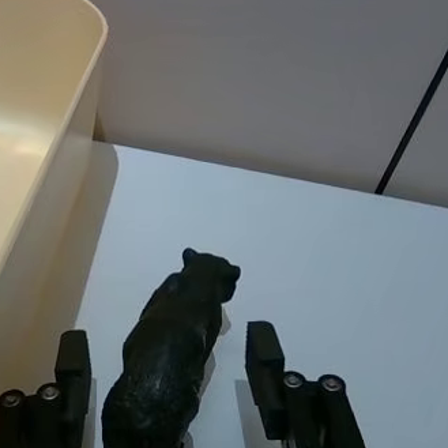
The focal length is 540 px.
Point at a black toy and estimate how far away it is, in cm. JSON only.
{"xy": [169, 347], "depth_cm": 15.5}
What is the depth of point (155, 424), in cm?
15.5
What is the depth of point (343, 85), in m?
0.277
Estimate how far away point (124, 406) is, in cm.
15.5
